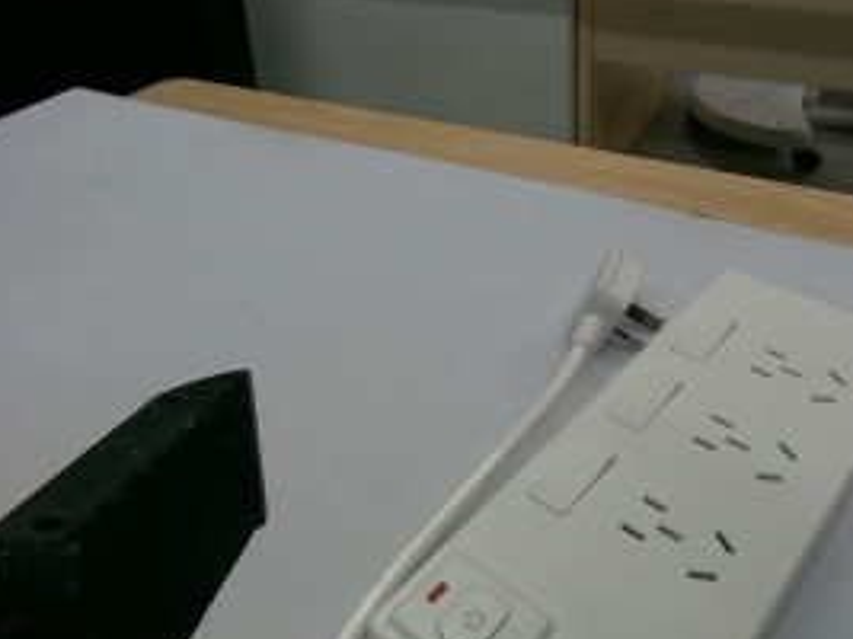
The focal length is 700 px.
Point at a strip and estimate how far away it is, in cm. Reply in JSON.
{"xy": [678, 496], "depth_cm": 21.4}
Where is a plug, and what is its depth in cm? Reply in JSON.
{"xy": [621, 308], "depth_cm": 28.3}
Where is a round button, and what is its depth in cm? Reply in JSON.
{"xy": [471, 631], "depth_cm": 18.3}
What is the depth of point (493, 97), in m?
1.550
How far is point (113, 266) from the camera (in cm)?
38.1
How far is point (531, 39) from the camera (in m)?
1.434
